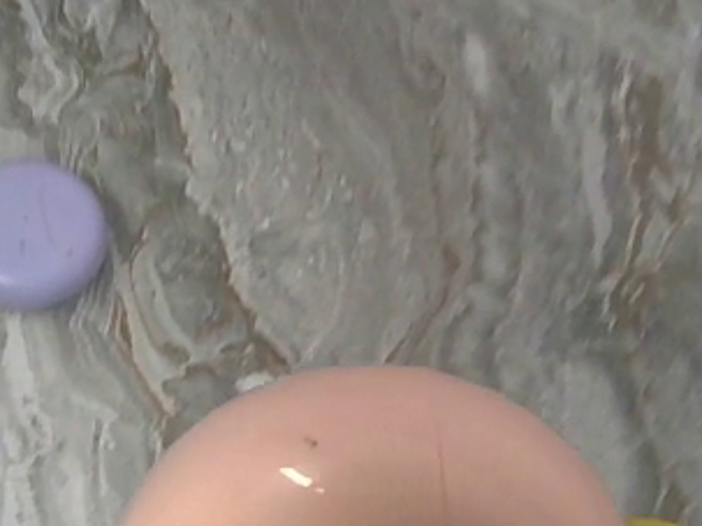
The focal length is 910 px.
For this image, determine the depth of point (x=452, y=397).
Roughly 78mm.
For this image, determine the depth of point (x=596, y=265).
Roughly 365mm.
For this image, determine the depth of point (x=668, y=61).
Roughly 431mm.
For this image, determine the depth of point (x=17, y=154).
Roughly 308mm.
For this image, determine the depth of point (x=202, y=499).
Roughly 74mm.
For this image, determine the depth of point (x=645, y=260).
Roughly 374mm.
